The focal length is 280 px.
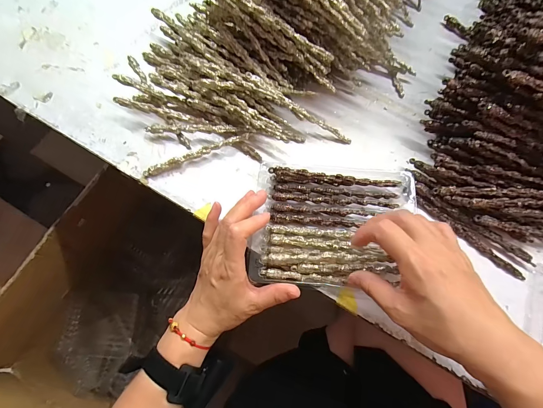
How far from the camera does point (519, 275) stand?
31.5 centimetres

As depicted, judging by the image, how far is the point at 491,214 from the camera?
322 mm

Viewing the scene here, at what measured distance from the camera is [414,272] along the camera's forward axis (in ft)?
0.718

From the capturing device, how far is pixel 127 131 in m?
0.370

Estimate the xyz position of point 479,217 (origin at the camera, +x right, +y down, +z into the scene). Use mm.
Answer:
(235, 15, 316)

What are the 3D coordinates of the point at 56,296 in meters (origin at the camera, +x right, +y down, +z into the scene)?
(-0.486, 0.209, 0.631)

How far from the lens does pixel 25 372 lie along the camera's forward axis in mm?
607

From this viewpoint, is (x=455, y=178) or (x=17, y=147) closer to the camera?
(x=455, y=178)

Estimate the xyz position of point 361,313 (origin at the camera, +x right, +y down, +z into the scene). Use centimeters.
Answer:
(9.8, 11.9, 30.4)

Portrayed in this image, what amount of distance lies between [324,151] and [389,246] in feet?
0.564

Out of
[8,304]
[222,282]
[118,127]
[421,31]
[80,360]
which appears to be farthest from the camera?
[80,360]

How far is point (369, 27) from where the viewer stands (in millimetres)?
320

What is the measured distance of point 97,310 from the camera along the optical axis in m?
0.695

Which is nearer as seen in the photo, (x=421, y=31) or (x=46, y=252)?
(x=421, y=31)

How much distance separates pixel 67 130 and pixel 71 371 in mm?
615

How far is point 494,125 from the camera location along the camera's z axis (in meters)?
0.303

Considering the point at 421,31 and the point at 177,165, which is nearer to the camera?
the point at 177,165

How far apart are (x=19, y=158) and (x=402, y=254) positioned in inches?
54.03

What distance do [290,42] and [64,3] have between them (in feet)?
1.315

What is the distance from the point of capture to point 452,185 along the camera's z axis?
323mm

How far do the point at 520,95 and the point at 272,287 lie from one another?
0.320 metres

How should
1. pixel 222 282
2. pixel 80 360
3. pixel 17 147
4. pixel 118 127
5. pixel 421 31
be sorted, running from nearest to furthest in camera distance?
pixel 222 282 → pixel 118 127 → pixel 421 31 → pixel 80 360 → pixel 17 147

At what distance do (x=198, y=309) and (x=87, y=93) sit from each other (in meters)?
0.331
